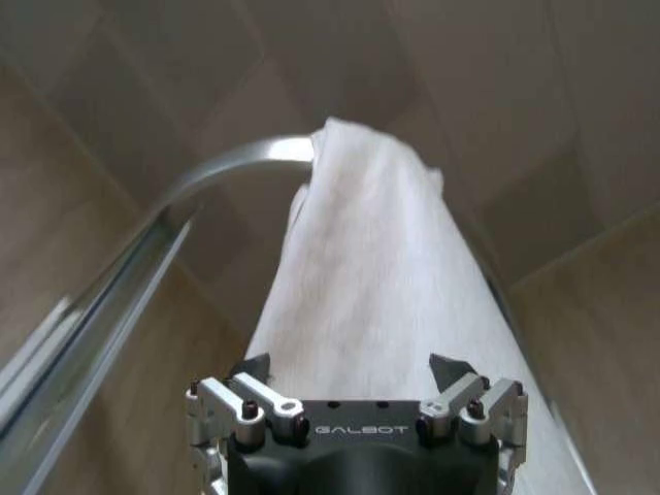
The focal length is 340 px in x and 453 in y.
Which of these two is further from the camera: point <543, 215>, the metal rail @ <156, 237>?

Point <543, 215>

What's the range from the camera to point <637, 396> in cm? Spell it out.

Seventy-eight centimetres

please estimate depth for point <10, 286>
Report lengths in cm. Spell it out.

Seventy-four centimetres

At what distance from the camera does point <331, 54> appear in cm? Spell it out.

Eighty-six centimetres

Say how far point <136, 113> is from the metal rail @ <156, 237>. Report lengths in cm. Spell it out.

Fifty-one centimetres

